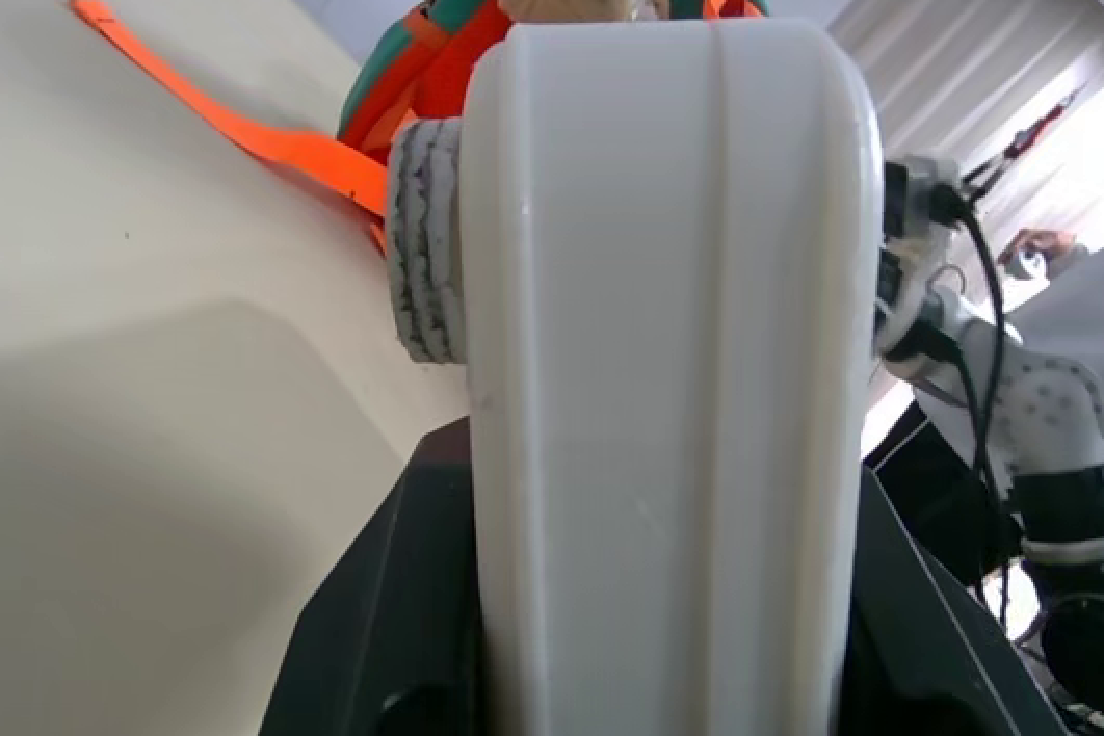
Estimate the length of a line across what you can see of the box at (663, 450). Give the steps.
True span ≈ 2.8 cm
Opposite edges: (472, 450), (857, 450)
Apparent span = 857 - 472 = 385 px
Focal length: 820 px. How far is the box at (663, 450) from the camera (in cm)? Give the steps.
Distance = focal length × true span / apparent span = 820 × 2.8 / 385 = 6.0 cm
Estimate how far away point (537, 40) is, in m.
0.06
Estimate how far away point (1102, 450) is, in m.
0.40
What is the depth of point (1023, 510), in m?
0.42
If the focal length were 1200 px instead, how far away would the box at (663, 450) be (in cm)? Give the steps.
Distance = focal length × true span / apparent span = 1200 × 2.8 / 385 = 8.7 cm
